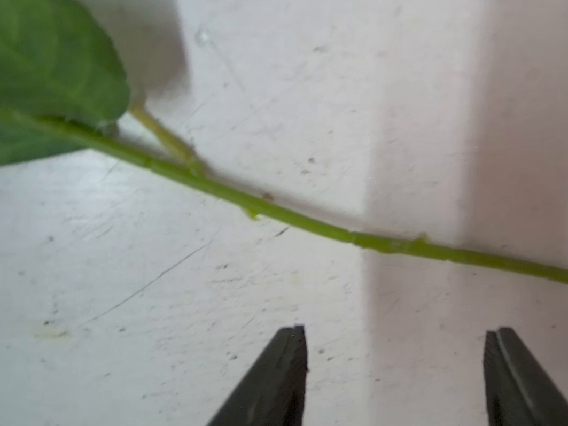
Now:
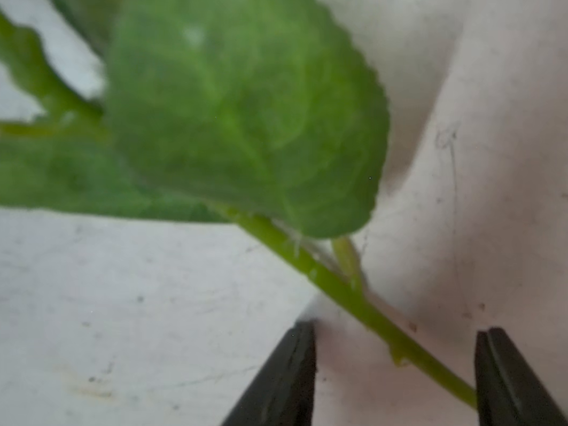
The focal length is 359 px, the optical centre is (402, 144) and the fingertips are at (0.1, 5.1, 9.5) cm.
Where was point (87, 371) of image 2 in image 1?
[40, 316]
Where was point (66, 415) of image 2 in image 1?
[41, 363]
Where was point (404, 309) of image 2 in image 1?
[251, 182]
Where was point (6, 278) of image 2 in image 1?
out of view
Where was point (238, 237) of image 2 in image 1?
[96, 162]
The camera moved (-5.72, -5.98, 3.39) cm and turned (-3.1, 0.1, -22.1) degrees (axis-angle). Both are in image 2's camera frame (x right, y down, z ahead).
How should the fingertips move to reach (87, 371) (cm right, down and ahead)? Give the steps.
Same point in image 1: (40, 316)
Lens distortion: small
With the camera's turn undone = (40, 316) rotated by (3.1, -0.1, 22.1) degrees = (10, 148)
Parallax in y = 148 − 371 = -223 px
Pixels from centre = 148 − 144 = 4 px
Depth = (focal length × move down − pixels from centre × move ahead) ÷ parallax = (359 × (-5.98) − 4 × 3.39) ÷ (-223) = (-2146.82 − 13.56) ÷ (-223) = -2160.38 ÷ (-223) = 9.7 cm
Right of the camera ≈ -8.5 cm
Down from the camera ≈ 5.7 cm
From the fingertips = (right, down, depth) − fingertips = (-8.5, 5.7, 9.7) − (0.1, 5.1, 9.5) = (-8.6, 0.6, 0.2) cm
Between the fingers? no
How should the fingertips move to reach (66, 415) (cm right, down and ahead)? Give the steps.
Same point in image 1: (41, 363)
Lens distortion: small
With the camera's turn undone = (41, 363) rotated by (3.1, -0.1, 22.1) degrees = (-4, 191)
Parallax in y = 191 − 415 = -224 px
Pixels from centre = 191 − 144 = 47 px
Depth = (focal length × move down − pixels from centre × move ahead) ÷ parallax = (359 × (-5.98) − 47 × 3.39) ÷ (-224) = (-2146.82 − 159.33) ÷ (-224) = -2306.15 ÷ (-224) = 10.3 cm
Right of the camera ≈ -9.7 cm
Down from the camera ≈ 7.3 cm
From the fingertips = (right, down, depth) − fingertips = (-9.7, 7.3, 10.3) − (0.1, 5.1, 9.5) = (-9.8, 2.2, 0.8) cm
Between the fingers? no
